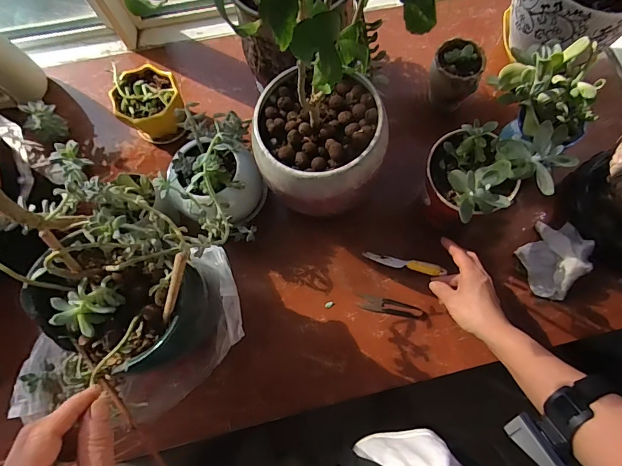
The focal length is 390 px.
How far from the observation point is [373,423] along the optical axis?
1039mm

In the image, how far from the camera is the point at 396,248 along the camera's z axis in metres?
0.679

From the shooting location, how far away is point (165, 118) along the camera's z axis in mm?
623

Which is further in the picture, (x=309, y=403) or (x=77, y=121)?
(x=77, y=121)

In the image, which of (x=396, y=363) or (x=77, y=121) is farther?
(x=77, y=121)

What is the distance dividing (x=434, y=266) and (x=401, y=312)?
88mm

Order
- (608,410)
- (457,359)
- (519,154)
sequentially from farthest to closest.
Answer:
(457,359) > (519,154) > (608,410)

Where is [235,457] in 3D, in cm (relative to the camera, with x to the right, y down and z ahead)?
(-20.0, 60.9, 107.5)

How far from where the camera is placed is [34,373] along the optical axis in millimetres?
436

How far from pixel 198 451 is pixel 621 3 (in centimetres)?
124.8

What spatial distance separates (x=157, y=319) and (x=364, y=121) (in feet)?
1.035

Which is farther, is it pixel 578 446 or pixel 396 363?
pixel 396 363

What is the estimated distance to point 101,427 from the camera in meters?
0.291

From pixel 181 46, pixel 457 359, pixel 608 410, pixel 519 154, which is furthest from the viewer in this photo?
pixel 181 46

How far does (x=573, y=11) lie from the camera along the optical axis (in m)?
0.495

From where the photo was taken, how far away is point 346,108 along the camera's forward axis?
481 millimetres

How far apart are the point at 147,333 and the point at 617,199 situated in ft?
2.043

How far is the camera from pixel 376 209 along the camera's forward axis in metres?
0.679

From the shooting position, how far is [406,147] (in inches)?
25.51

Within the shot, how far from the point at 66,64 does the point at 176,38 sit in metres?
0.200

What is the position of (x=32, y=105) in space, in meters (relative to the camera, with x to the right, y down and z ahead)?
(-0.417, -0.193, 0.632)

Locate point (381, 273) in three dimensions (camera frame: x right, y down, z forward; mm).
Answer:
(114, 64, 603)

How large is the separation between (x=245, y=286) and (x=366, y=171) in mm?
273
